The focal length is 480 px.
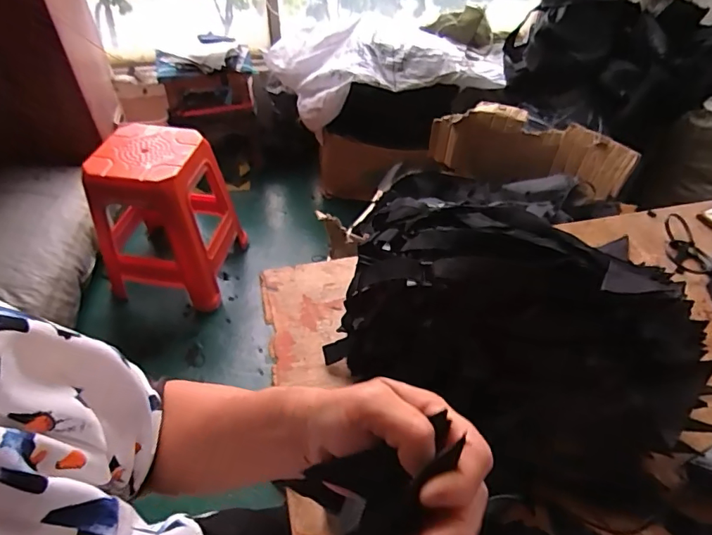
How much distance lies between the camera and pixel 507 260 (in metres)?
0.463

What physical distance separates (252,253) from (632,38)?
52.63 inches

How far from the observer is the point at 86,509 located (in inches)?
8.81

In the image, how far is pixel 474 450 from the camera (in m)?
0.230

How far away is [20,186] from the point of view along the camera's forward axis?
148.7cm

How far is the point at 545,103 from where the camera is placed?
1.444 meters

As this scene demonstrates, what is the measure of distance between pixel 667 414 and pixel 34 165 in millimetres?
1732

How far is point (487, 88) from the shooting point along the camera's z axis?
1.578 m

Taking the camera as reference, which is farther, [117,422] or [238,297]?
[238,297]

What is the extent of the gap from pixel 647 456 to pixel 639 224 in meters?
0.408

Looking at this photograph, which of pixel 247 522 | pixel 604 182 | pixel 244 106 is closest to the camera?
pixel 247 522

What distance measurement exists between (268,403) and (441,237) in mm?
274

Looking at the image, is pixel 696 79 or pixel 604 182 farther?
pixel 696 79

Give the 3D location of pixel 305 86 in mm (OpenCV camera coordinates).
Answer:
(-173, -620, 1651)

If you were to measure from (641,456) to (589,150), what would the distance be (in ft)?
2.791

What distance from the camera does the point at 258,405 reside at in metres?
0.313

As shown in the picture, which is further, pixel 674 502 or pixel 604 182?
pixel 604 182

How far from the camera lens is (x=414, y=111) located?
162.8cm

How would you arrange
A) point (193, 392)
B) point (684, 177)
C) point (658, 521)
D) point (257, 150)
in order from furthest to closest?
point (257, 150) → point (684, 177) → point (658, 521) → point (193, 392)

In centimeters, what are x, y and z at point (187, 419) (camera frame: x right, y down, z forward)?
(-12.0, 10.8, 34.2)

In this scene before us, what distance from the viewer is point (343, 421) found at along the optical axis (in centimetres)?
24.5

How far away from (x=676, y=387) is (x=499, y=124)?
94.3 cm

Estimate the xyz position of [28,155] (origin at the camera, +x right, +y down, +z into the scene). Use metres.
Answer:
(-1.010, -0.344, 1.481)
